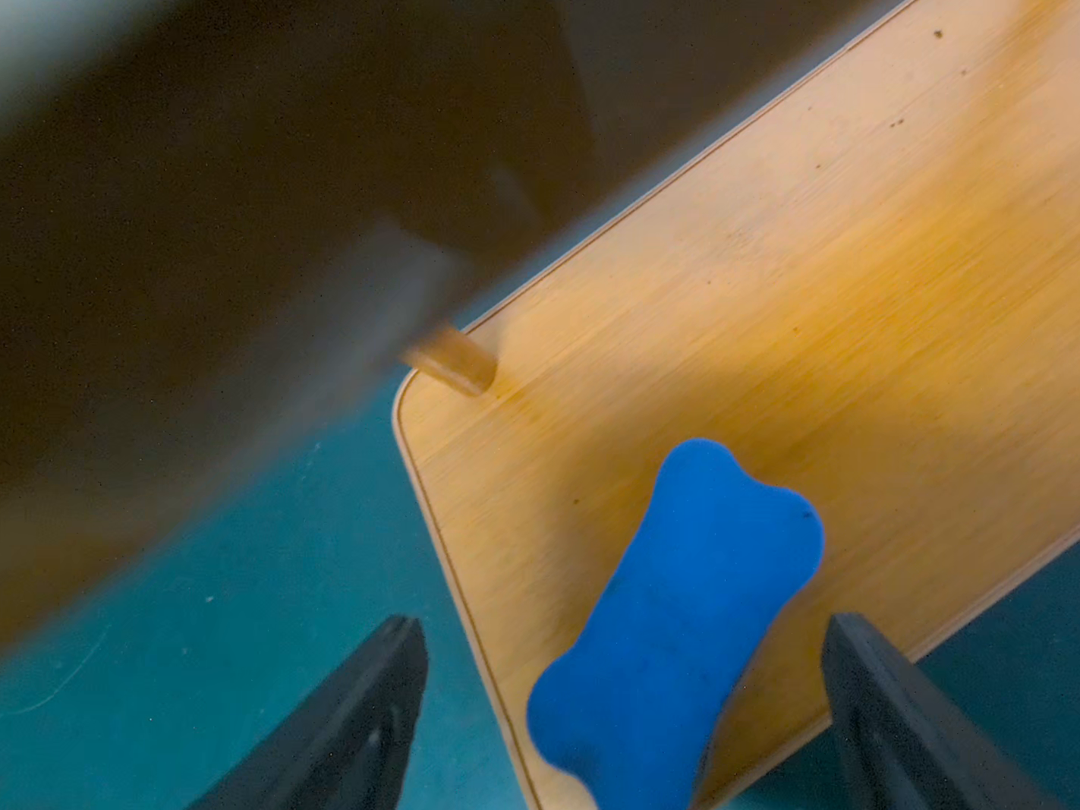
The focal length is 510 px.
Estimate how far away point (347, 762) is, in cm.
7.4
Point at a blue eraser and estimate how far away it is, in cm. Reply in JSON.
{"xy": [723, 553], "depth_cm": 10.8}
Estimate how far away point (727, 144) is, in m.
0.18
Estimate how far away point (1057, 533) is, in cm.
11.7
